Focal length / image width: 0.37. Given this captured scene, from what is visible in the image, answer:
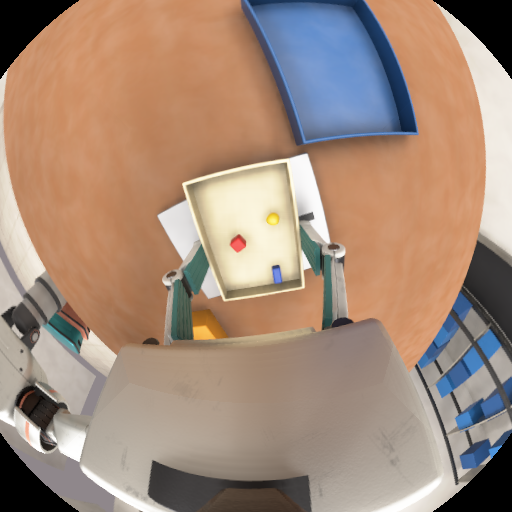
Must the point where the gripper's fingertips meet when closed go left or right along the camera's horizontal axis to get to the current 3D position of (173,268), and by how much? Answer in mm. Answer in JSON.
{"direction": "left", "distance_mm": 97}

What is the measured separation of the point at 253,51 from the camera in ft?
0.322

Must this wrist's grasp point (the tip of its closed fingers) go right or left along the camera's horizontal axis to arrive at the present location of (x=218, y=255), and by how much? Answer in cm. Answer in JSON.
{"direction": "left", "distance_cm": 3.5}

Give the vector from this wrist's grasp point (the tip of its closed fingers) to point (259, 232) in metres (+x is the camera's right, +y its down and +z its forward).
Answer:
(0.007, -0.015, 0.006)

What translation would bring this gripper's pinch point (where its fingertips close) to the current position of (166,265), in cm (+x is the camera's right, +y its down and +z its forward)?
(-10.6, 1.9, 3.9)

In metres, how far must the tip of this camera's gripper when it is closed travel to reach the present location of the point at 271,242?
0.022

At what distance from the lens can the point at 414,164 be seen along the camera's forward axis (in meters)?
0.145

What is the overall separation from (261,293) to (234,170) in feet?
0.412

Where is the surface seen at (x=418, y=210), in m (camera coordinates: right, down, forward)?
(0.210, -0.059, 0.173)

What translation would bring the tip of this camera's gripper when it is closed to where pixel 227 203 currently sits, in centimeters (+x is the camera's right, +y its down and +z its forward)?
(-2.3, -4.0, -0.9)

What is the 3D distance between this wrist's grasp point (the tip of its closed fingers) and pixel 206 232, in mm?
48

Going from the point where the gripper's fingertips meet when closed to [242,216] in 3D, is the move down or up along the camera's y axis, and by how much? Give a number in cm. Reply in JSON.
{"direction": "up", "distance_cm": 2.9}

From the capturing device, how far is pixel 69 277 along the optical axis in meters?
0.226

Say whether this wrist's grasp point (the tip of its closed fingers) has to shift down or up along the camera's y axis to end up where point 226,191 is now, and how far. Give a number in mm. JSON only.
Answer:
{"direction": "up", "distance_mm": 49}

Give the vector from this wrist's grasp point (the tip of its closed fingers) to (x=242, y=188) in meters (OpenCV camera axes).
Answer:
(-0.009, -0.052, -0.015)

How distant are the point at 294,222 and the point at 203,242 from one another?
8.5 cm

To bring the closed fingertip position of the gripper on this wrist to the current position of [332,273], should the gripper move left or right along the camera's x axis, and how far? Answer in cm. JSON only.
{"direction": "right", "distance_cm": 4.6}

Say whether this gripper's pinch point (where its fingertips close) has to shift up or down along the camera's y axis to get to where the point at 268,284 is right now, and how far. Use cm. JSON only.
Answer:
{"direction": "down", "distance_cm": 4.0}

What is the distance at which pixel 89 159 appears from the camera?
139 mm

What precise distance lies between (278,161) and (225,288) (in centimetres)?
14.4
